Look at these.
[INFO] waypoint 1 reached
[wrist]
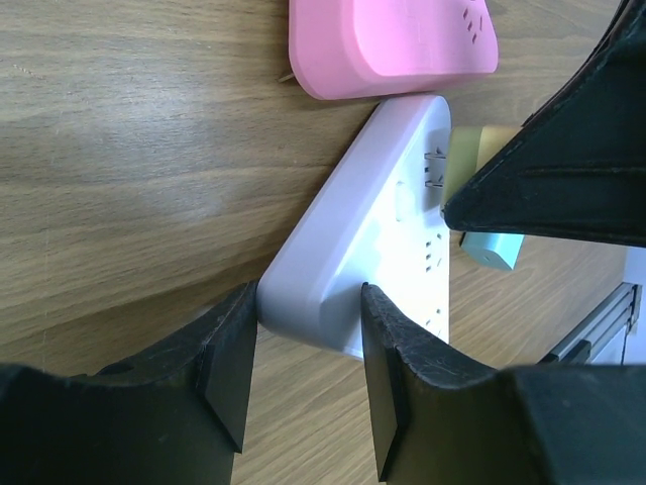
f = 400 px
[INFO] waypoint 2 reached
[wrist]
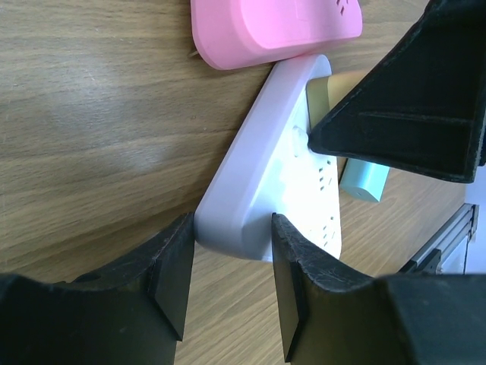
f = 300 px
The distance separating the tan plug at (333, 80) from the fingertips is 89 millimeters.
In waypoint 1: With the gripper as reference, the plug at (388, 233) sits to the right.
